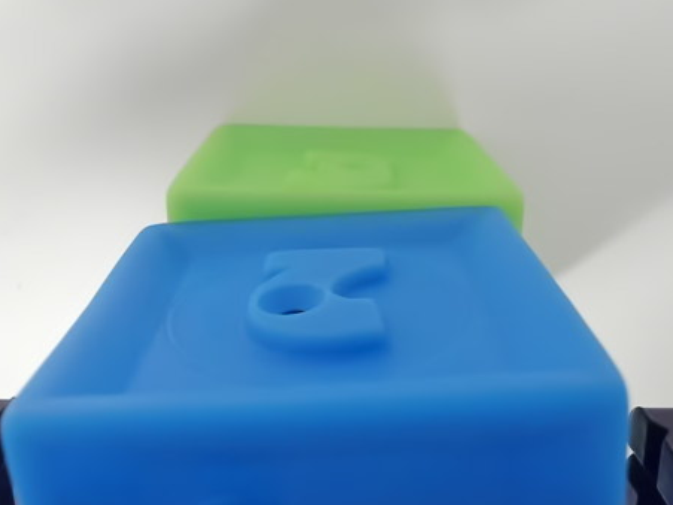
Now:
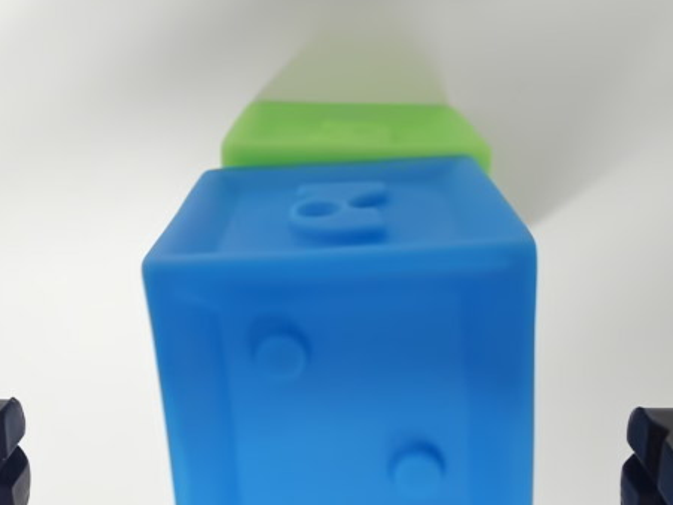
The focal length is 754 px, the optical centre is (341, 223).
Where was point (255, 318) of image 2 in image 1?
[190, 493]
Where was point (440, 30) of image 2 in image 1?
[452, 38]
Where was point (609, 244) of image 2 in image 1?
[654, 295]
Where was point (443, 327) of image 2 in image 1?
[479, 504]
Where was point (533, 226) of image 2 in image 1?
[562, 274]
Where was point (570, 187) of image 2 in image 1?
[608, 228]
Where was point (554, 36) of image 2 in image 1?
[591, 46]
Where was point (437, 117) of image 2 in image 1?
[448, 145]
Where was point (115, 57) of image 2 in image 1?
[50, 71]
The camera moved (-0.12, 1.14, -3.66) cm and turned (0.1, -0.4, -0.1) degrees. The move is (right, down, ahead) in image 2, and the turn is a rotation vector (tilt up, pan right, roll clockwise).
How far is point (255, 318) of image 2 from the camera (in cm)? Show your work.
Same point in image 1: (190, 493)
Lens distortion: small
Corrected for the turn = (190, 493) rotated by (-0.1, 0.4, 0.1) degrees = (195, 494)
Shift in y = 494 - 318 = 176 px
Pixels from centre = 494 - 223 = 271 px
Depth = (focal length · move down - pixels from centre · move ahead) / shift = (754 · 1.14 - 271 · (-3.66)) / 176 = (859.56 - (-991.86)) / 176 = 1851.42 / 176 = 10.5 cm
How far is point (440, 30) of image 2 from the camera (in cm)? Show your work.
Same point in image 1: (452, 38)
Lens distortion: small
Corrected for the turn = (452, 38) rotated by (-0.1, 0.4, 0.1) degrees = (458, 39)
Shift in x = 458 - 440 = 18 px
Pixels from centre = 458 - 341 = 117 px
Depth = (focal length · move right - pixels from centre · move ahead) / shift = (754 · (-0.12) - 117 · (-3.66)) / 18 = (-90.48 - (-428.22)) / 18 = 337.74 / 18 = 18.8 cm
